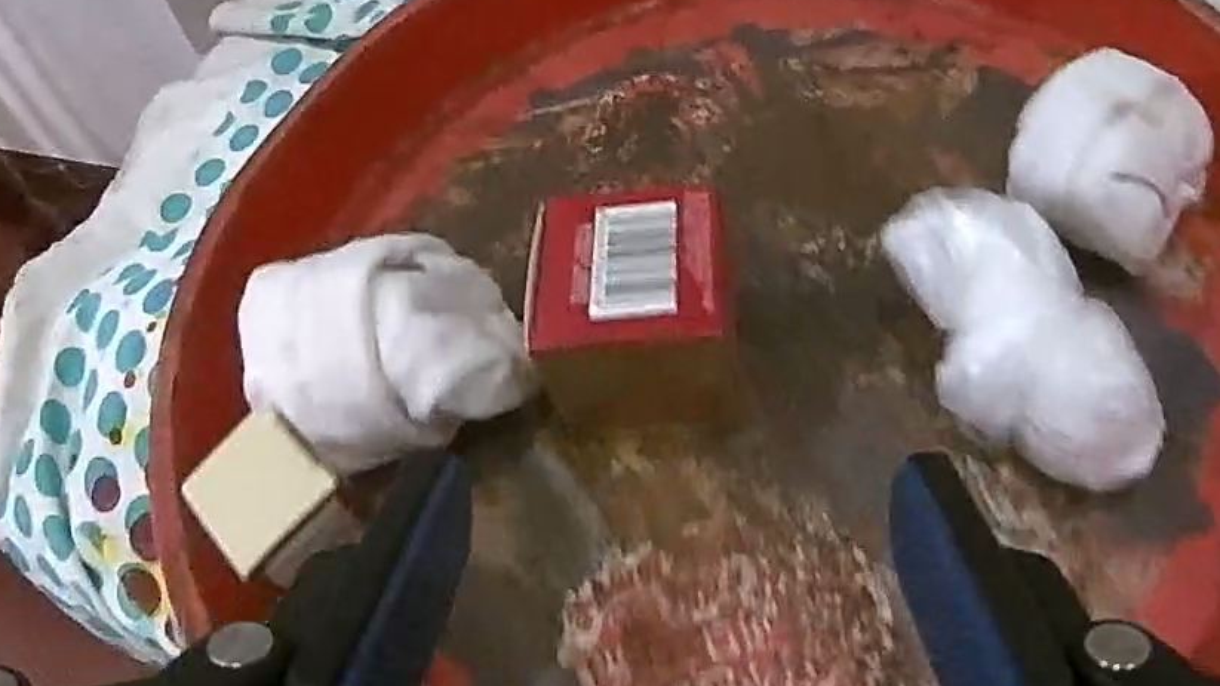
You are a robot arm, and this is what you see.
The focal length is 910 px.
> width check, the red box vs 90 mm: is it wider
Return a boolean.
false
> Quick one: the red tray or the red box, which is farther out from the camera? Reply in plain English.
The more distant is the red tray.
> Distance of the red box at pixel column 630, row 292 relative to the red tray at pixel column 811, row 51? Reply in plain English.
Roughly 141 mm in a straight line.
